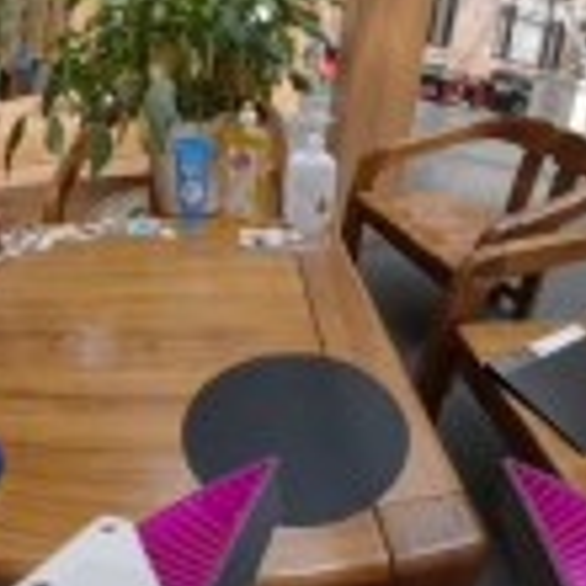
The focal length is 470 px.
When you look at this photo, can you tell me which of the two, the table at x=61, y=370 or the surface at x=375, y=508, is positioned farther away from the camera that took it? table at x=61, y=370
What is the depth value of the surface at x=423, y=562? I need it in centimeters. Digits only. 30.7
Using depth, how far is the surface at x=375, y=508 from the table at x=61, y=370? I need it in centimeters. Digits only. 36.6
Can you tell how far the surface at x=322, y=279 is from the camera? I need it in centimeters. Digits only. 66.3
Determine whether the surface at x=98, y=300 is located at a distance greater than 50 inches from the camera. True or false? False.
